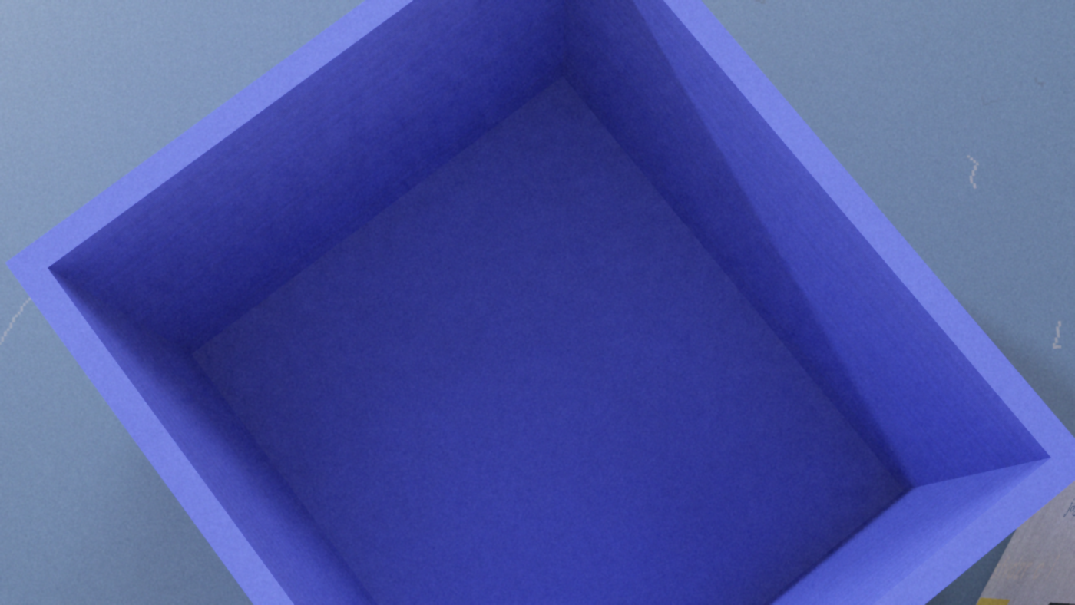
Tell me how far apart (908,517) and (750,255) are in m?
0.053

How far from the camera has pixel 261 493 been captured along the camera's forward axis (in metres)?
0.232

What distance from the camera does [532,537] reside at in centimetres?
27.0

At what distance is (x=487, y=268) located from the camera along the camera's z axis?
28.0 centimetres

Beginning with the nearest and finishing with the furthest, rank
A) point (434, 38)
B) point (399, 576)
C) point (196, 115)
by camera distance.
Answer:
1. point (434, 38)
2. point (399, 576)
3. point (196, 115)

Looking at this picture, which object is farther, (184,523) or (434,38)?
(184,523)

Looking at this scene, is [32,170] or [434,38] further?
[32,170]

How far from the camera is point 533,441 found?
0.273 meters

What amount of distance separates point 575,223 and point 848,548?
8.1 cm

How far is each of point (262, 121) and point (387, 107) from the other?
0.034 m

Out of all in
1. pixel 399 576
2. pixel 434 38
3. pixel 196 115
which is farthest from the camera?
pixel 196 115

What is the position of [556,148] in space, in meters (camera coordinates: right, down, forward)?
(0.004, -0.031, 0.284)

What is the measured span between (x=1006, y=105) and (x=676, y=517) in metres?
0.107

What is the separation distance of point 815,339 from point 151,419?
4.71 inches

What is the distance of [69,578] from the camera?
0.272m

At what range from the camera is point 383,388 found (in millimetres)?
276

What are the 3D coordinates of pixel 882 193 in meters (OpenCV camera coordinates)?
(0.069, -0.022, 0.285)

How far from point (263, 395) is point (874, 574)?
0.124 metres

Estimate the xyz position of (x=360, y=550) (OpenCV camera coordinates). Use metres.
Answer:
(-0.034, 0.047, 0.270)

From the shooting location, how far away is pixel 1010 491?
0.626ft

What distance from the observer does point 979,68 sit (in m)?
0.290

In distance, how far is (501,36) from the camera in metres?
0.243
